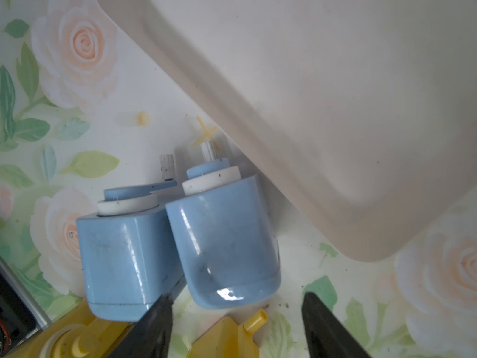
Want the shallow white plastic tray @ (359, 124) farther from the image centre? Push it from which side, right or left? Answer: Left.
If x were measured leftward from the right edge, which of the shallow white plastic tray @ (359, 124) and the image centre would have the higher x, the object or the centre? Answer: The centre.
